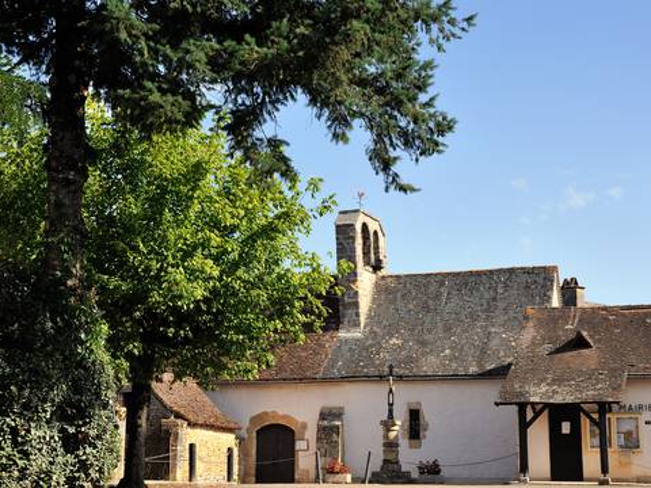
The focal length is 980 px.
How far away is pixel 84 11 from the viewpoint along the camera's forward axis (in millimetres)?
13678

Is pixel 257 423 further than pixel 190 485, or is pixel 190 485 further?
pixel 257 423

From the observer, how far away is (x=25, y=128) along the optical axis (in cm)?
1269

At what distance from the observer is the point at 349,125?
13754 mm

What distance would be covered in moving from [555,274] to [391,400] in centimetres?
773

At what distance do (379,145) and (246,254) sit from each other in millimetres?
6603

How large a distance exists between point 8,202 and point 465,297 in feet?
54.2

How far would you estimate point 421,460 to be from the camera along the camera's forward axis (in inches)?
1145

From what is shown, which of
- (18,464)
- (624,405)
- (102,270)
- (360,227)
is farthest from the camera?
(360,227)

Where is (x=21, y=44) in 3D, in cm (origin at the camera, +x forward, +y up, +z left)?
(1438, 290, 442)

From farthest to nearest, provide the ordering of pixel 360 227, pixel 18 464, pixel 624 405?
pixel 360 227
pixel 624 405
pixel 18 464

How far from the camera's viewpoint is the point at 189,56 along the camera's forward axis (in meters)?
12.1

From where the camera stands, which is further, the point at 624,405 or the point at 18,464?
the point at 624,405

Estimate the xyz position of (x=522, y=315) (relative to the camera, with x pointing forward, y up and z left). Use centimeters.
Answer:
(3076, -225, -623)

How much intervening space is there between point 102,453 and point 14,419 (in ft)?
4.97

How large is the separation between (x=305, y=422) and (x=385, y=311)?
4.66 meters

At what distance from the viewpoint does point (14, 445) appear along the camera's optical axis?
12.4m

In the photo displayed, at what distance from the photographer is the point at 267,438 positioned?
30.9m

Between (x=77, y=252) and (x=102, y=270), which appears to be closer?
(x=77, y=252)

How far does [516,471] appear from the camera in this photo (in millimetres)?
27952

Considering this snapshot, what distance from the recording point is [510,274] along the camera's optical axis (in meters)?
32.1

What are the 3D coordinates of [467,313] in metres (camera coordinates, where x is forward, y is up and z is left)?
(31.38, -2.25, -4.56)

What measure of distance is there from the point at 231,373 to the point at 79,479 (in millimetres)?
8051
